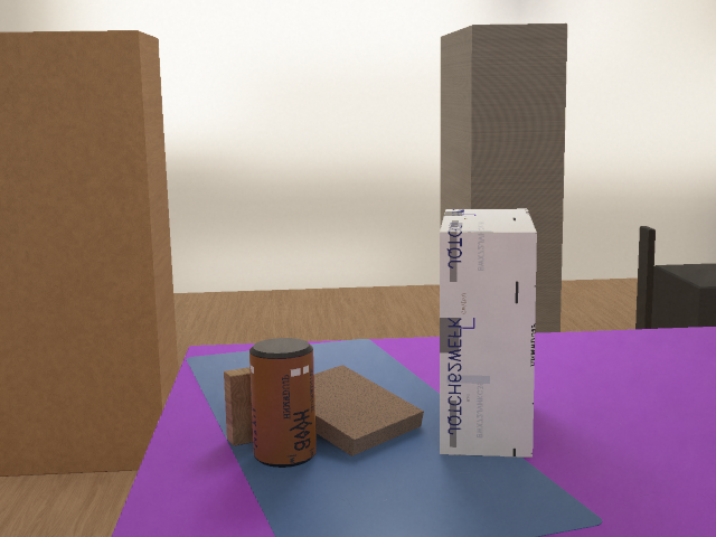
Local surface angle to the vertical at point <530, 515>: 90 deg
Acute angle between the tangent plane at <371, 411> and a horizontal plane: 13 deg
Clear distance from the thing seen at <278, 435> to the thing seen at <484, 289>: 131 millimetres
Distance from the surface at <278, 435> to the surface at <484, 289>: 258 millimetres
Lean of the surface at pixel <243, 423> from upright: 0 deg
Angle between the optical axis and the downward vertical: 79 deg
